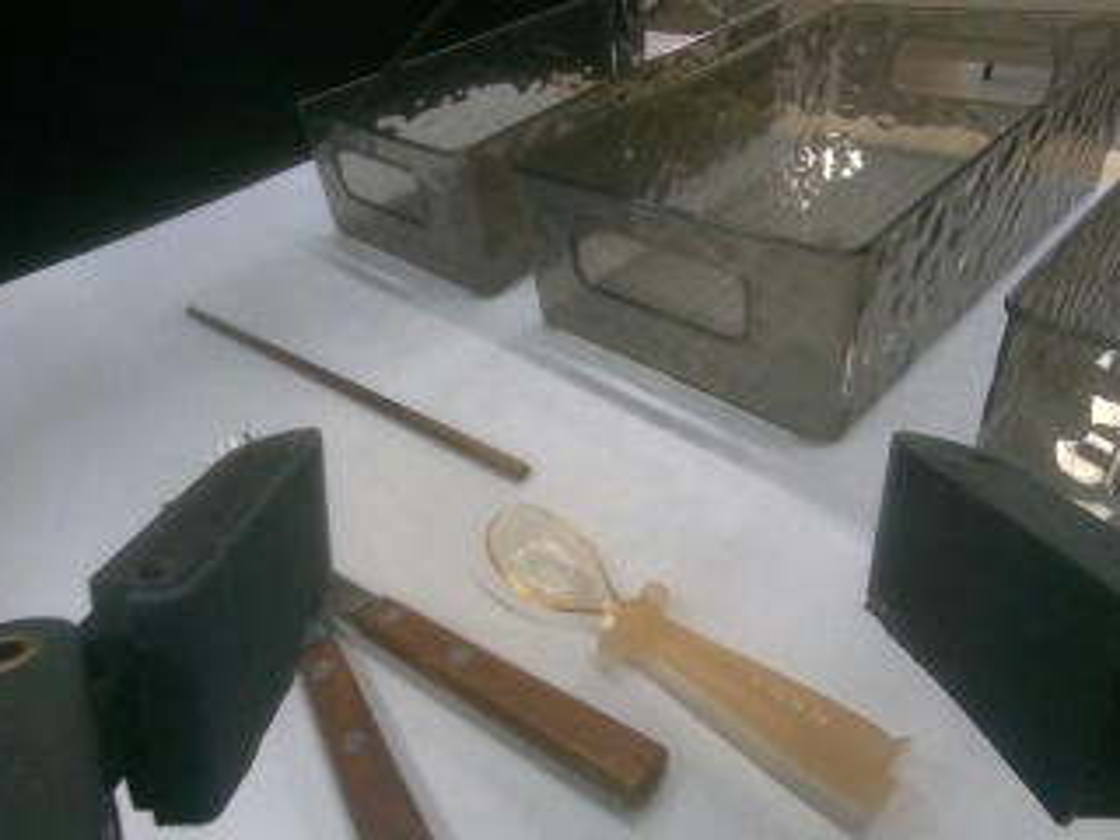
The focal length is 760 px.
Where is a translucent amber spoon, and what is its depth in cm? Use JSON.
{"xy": [827, 754], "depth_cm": 17.5}
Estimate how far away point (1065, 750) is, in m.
0.072
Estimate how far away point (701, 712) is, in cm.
20.0
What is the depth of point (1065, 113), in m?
0.300
